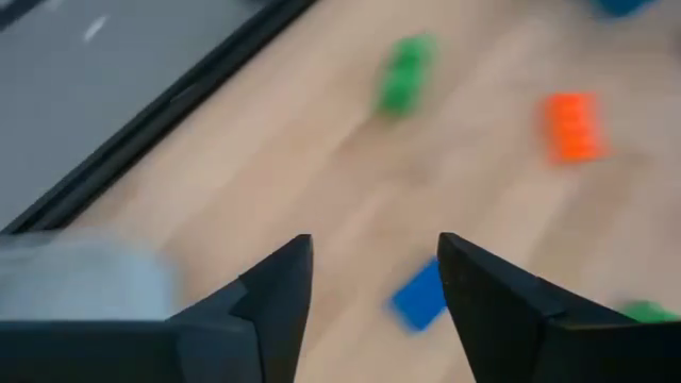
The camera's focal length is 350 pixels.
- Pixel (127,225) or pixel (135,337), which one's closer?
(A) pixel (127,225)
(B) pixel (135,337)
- B
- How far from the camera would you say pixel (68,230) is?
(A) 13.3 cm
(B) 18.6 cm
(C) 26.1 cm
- C
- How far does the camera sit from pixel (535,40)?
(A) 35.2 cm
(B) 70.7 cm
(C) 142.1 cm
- A
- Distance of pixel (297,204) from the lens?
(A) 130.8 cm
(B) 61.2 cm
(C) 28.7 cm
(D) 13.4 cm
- C
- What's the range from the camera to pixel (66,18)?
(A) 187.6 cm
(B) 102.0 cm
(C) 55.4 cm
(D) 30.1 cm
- D
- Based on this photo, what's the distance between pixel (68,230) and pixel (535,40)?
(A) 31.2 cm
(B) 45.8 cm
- B
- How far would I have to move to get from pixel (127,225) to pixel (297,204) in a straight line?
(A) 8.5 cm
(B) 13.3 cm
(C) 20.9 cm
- B
